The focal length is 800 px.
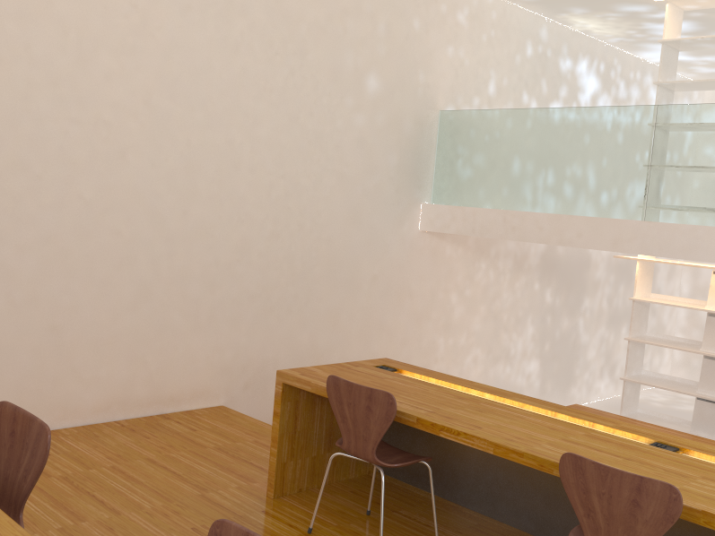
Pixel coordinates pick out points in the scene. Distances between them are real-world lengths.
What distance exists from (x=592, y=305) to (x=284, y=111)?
481cm

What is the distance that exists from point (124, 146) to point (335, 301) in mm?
2047

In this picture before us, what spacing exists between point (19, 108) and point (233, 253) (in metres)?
1.63

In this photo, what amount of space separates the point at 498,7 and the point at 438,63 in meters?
0.96

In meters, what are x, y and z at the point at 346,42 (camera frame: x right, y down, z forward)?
(-0.08, -1.62, 5.70)

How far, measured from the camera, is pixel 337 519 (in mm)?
3562

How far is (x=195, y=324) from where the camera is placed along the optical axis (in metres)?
5.05

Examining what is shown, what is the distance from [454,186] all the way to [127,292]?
2855 mm

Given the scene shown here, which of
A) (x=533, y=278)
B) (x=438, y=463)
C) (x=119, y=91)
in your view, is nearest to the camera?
(x=438, y=463)

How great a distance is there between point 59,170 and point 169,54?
974 mm

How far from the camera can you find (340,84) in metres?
5.70

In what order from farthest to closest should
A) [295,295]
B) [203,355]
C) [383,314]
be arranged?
1. [383,314]
2. [295,295]
3. [203,355]

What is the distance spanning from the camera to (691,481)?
2.61 m

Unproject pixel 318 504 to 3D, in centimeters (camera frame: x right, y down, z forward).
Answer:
(-17, 100, 337)

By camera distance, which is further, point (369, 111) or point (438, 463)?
point (369, 111)

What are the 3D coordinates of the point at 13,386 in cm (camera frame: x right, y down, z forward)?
(-185, 64, 426)

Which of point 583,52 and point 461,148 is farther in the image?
point 583,52

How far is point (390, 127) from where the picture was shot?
6.13m

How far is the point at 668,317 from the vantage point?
33.6 ft

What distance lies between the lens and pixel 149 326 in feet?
15.8

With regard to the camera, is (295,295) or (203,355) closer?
(203,355)

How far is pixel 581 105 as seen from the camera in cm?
811

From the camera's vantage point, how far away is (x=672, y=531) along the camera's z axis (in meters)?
3.15
